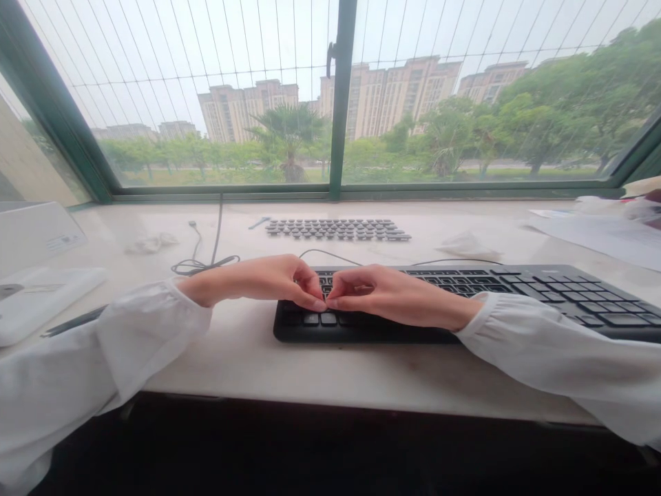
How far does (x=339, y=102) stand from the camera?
59.7 cm

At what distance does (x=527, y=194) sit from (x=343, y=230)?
782 millimetres

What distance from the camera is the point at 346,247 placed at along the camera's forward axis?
0.445 meters

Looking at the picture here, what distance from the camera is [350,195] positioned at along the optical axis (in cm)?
77.5

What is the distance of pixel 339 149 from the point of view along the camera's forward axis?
26.14 inches

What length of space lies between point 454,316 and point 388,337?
72 millimetres

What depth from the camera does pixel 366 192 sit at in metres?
0.786

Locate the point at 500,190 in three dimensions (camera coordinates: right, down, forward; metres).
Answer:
(0.599, -0.273, 0.862)

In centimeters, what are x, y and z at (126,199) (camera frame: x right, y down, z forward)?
(-89.3, -28.2, 80.7)

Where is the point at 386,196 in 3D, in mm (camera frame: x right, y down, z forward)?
(197, -245, 810)

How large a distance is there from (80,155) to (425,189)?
4.101 feet

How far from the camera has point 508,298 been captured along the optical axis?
0.207 metres

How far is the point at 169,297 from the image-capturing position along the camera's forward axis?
0.158 metres

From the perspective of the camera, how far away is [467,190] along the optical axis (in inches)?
33.46

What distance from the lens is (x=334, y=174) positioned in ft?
2.363
